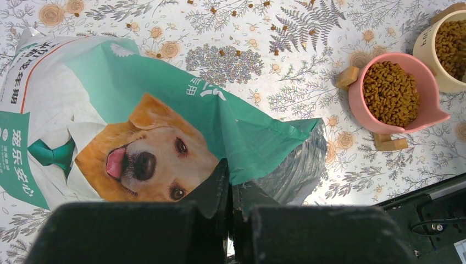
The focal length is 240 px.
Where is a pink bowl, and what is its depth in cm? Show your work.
Position in the image: (431, 116)
Edge pixels: (352, 111), (434, 79)
Size in the image = sqrt((434 - 352)^2 + (111 - 79)^2) = 88 px
Real size: about 13.1 cm
Distance from the camera = focal length * real size / size in the image = 240 * 13.1 / 88 = 35.7 cm
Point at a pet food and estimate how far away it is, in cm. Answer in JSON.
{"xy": [389, 86], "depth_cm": 35.8}
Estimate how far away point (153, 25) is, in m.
0.401
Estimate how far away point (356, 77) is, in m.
0.365
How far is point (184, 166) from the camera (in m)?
0.167
